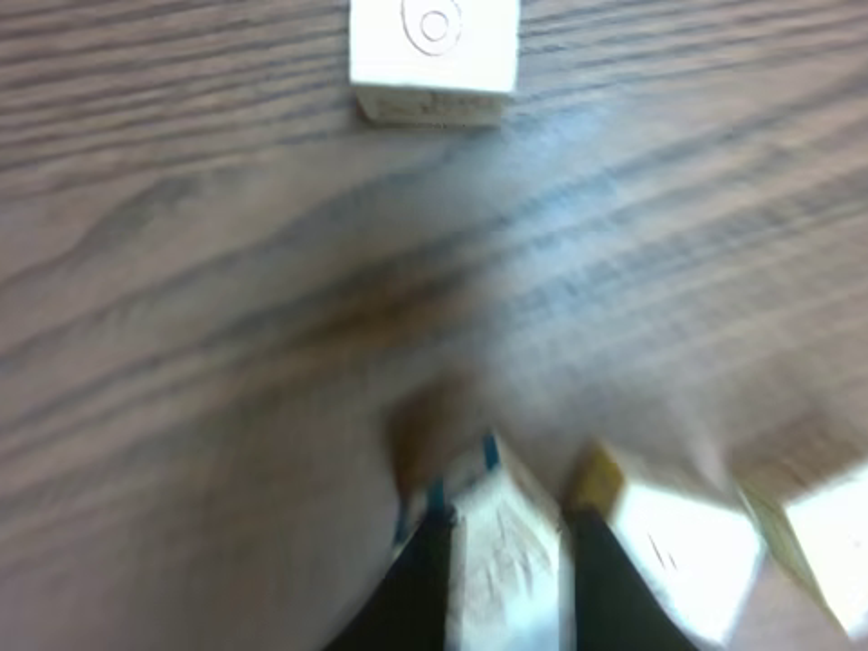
If the column index for the cube near (839,494) were accidentally copied from the block near (434,46), would it be too small or too large, with columns numbered left to right?
[A] too large
[B] too small
B
Suppose the picture is rotated 270 degrees counterclockwise. Is the cube near (839,494) then in the bottom or top half?
[A] top
[B] bottom
B
If you crop this photo a little at a time from the top edge, which of the cube near (839,494) or the block near (434,46) gets cut off first?
[A] the block
[B] the cube
A
